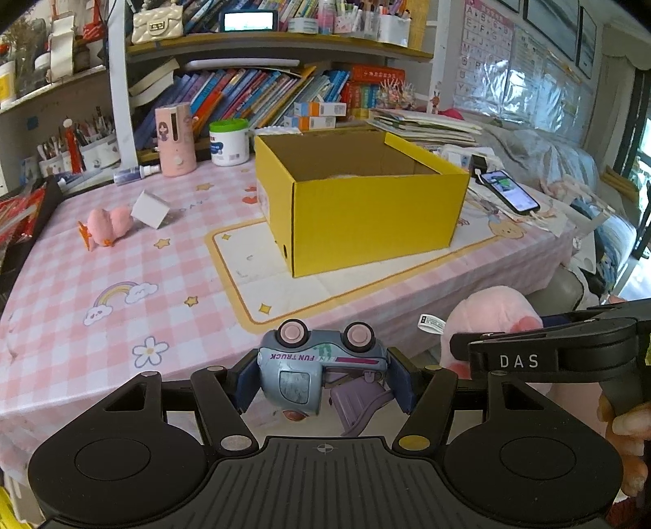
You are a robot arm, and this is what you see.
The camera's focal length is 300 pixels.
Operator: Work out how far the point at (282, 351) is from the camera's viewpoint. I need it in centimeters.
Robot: It's roughly 11.8cm from the lens.
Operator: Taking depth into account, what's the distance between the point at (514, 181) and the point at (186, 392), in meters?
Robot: Estimated: 0.764m.
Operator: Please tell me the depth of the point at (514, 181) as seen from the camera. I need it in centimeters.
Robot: 60.0cm from the camera.
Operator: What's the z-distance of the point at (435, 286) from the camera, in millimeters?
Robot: Estimated at 359mm.
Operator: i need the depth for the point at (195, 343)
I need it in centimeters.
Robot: I'd estimate 26.6cm.
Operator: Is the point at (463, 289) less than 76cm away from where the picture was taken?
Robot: yes
